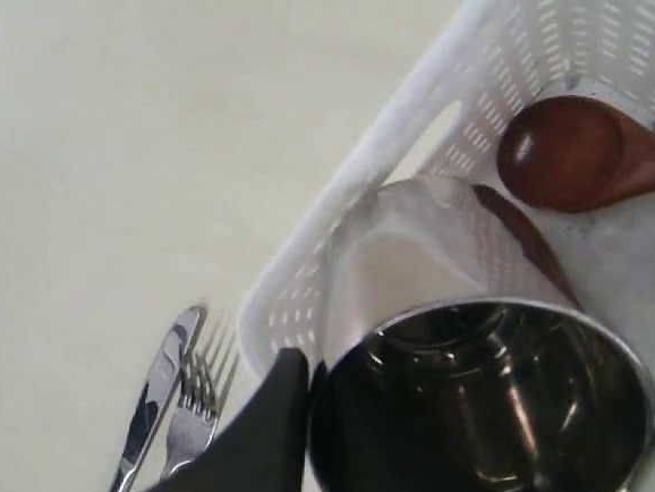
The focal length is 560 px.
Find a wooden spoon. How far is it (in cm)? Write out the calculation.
Location: (578, 153)
Edge pixels: (581, 96), (581, 211)
Span in pixels = 211 - 96 = 115 px
True span: about 3.8 cm
Distance from the camera = focal length * true span / span in pixels = 560 * 3.8 / 115 = 18.5 cm
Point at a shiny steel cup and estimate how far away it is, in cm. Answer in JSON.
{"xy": [487, 418], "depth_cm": 13.3}
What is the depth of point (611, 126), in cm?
17.8
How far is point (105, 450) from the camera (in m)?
0.317
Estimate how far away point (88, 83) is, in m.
0.321
